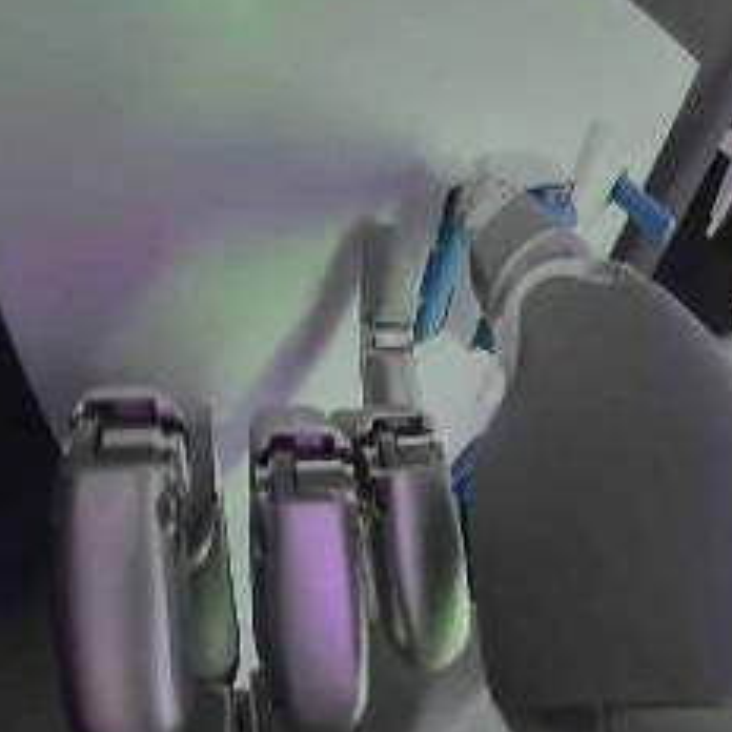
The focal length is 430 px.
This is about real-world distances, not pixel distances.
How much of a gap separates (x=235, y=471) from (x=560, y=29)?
0.579 ft

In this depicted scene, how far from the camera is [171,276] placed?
97 mm

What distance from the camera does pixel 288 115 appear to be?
93 millimetres

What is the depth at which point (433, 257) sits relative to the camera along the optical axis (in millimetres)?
149

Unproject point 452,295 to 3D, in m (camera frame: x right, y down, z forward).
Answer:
(0.033, -0.022, 0.162)

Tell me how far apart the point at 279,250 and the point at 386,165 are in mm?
37

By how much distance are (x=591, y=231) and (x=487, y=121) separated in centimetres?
15.5

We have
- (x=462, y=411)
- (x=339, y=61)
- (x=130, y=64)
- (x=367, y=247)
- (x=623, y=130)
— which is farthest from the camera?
(x=462, y=411)

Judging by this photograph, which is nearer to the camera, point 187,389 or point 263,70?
point 263,70

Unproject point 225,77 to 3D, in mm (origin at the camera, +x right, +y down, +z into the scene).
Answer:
(-31, -47, 80)

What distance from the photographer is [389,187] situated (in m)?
0.126

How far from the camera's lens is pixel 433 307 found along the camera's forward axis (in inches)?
6.17

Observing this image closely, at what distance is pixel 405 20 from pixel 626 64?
151 millimetres

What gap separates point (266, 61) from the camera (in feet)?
0.271

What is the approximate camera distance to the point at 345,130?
4.14 inches

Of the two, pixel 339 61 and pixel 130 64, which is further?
pixel 339 61

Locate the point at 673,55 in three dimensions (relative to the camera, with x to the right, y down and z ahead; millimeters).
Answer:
(187, -164, 195)

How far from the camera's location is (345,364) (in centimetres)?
16.3

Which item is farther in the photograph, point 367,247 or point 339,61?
point 367,247

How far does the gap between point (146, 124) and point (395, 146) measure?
6.9 cm

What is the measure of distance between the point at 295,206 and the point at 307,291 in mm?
25

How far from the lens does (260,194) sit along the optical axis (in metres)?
0.101

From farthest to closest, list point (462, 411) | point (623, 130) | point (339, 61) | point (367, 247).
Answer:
point (462, 411)
point (623, 130)
point (367, 247)
point (339, 61)
